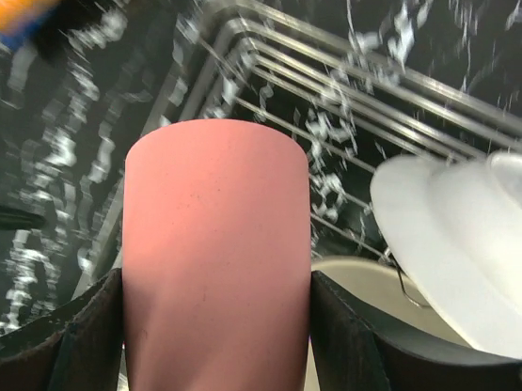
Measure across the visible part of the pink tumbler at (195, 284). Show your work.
Actual size: about 6.0 cm
Edges: (123, 284), (308, 284)
Size in pixels = 308 - 123 = 185 px
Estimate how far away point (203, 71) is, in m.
0.370
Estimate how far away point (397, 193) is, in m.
0.217
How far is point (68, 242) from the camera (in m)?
0.443
